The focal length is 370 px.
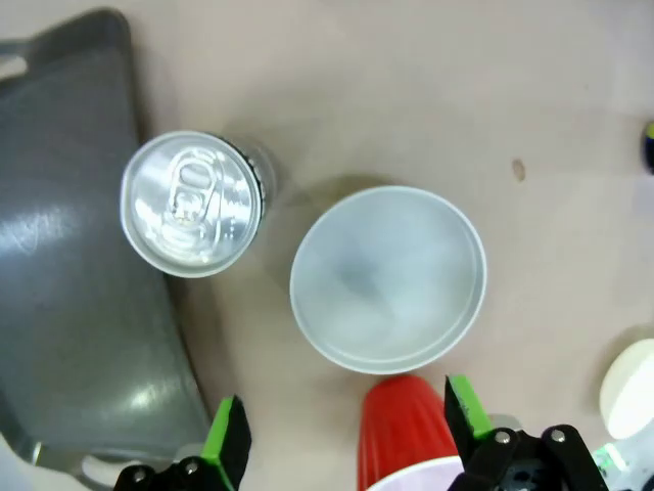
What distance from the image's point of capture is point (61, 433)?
0.858 feet

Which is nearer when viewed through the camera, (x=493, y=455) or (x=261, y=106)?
(x=493, y=455)

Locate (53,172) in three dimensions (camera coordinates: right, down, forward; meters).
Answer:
(-0.179, -0.055, 0.202)

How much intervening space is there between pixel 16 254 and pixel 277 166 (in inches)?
8.27

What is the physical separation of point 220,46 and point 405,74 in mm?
120

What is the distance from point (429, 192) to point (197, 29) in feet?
0.62

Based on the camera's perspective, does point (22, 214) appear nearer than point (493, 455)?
No

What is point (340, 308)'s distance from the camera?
26.0 cm

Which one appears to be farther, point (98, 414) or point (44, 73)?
point (98, 414)

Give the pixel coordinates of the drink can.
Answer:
(193, 203)

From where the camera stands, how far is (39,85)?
0.18 m

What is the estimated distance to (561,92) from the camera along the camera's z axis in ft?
0.78

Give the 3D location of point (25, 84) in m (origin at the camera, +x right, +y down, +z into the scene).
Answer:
(-0.205, -0.118, 0.180)

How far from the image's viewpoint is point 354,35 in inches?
8.15

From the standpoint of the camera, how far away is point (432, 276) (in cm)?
25.8

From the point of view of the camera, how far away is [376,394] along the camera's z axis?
274 millimetres

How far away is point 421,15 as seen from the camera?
0.21 meters

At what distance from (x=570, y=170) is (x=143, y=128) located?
32.8cm
